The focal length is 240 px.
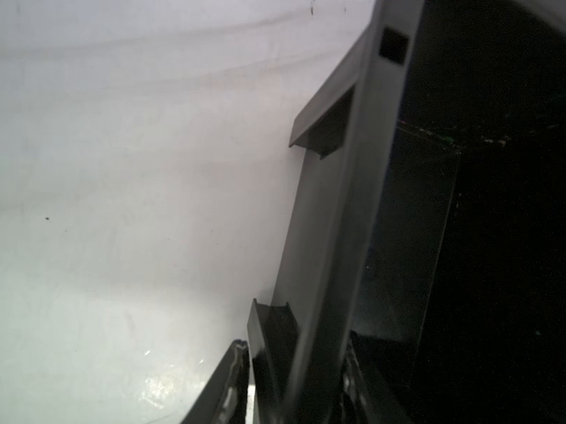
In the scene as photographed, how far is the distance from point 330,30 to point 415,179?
9.1 centimetres

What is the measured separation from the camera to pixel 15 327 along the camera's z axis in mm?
101

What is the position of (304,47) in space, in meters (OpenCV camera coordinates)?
(0.011, -0.081, 0.126)

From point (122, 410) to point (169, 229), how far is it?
8.4 centimetres

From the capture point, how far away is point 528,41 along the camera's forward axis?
71 mm

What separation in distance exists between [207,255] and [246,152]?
0.053m

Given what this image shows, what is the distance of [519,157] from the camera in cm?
11.6

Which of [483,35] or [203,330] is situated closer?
[483,35]

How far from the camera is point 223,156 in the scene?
0.119 metres

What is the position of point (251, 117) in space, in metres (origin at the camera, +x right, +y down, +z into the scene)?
(-0.016, -0.045, 0.121)

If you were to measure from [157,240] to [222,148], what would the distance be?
52mm

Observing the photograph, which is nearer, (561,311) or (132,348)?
(561,311)

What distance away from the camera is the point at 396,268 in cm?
14.4

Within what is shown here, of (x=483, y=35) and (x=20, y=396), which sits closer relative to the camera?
(x=483, y=35)

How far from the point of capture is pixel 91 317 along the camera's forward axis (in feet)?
0.354

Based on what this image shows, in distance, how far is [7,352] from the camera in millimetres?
101

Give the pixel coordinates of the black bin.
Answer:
(333, 219)

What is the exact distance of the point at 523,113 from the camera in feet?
0.329
